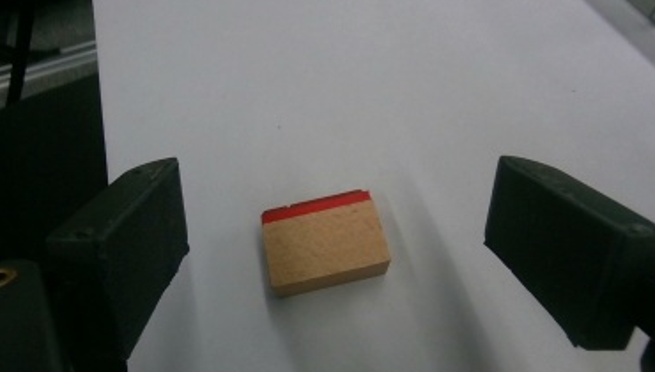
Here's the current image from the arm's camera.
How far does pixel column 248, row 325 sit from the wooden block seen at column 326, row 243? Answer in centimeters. The wooden block seen at column 326, row 243 and pixel column 248, row 325 are 3.6 cm apart.
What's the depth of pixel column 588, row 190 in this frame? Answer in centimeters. Pixel column 588, row 190 sits 7.5 cm from the camera.
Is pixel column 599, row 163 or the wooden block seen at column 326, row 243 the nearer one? For pixel column 599, row 163 versus the wooden block seen at column 326, row 243, closer to the camera is the wooden block seen at column 326, row 243.
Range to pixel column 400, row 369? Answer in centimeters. In camera coordinates, pixel column 400, row 369 has a depth of 11.1 cm.
